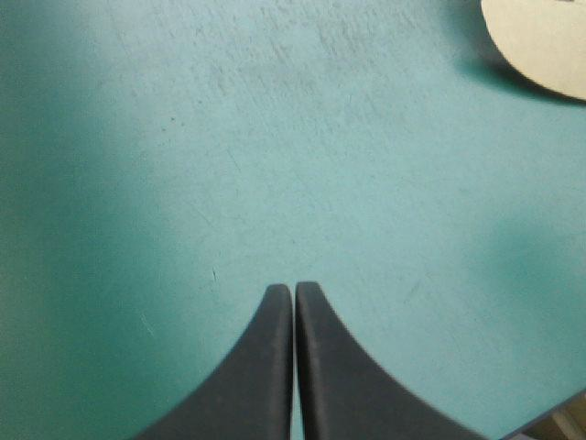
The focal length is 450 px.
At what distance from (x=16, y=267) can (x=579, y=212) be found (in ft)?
1.428

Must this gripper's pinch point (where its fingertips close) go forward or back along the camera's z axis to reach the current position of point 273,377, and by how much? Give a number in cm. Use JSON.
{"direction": "back", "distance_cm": 4.5}

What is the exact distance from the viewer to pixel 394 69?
0.449 metres

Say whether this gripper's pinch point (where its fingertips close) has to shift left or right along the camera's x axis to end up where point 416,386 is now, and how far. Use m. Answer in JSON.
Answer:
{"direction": "right", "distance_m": 0.081}

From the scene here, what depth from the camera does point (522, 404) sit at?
0.295m

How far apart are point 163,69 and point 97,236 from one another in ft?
0.583

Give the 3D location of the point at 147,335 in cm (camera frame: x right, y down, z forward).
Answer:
(-9.5, 9.2, 30.5)

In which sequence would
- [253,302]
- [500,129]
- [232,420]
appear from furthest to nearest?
[500,129]
[253,302]
[232,420]

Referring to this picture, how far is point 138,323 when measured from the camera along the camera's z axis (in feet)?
1.014

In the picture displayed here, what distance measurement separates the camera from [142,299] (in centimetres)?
31.7

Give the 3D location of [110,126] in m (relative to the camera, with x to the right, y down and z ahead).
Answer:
(-0.154, -0.061, 0.393)

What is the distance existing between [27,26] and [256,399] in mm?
501

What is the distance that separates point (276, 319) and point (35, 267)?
0.958ft

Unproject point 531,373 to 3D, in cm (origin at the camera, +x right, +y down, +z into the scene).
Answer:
(16.2, 11.8, 30.6)

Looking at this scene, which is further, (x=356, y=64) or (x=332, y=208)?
(x=356, y=64)

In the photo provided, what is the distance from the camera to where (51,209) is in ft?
1.148

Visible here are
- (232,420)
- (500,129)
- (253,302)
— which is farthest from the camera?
(500,129)

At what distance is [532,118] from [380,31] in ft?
0.566

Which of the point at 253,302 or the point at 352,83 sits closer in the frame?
the point at 253,302

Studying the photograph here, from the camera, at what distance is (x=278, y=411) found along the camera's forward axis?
65 mm

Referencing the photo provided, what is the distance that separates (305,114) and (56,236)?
22.7cm

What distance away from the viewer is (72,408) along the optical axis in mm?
280

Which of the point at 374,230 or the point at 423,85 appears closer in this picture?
the point at 374,230

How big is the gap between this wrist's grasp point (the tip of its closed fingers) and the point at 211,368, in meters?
0.201

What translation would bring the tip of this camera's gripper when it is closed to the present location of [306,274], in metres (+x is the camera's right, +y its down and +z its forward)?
(0.011, 0.025, 0.213)

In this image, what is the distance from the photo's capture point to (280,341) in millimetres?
87

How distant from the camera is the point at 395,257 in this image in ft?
1.129
